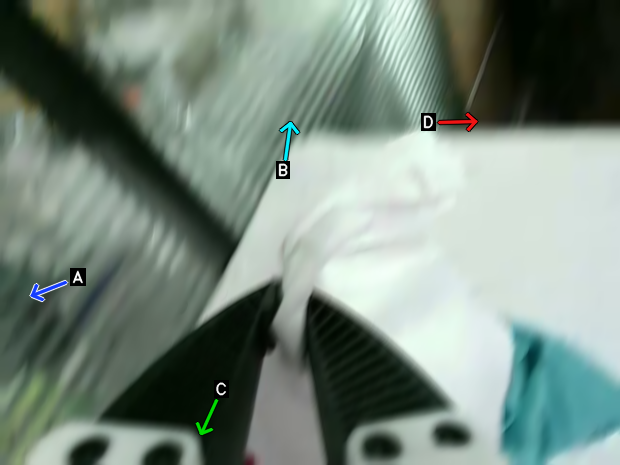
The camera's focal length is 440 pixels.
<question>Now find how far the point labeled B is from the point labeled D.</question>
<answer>72.9 centimeters</answer>
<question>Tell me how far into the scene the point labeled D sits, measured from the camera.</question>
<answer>123.6 centimeters</answer>
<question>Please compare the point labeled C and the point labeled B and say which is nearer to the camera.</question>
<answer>The point labeled C</answer>
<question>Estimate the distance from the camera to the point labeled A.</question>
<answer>49.5 centimeters</answer>
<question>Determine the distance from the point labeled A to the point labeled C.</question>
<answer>51.0 centimeters</answer>
